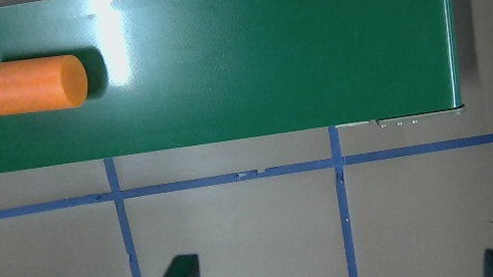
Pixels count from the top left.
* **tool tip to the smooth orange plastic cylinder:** 33 centimetres
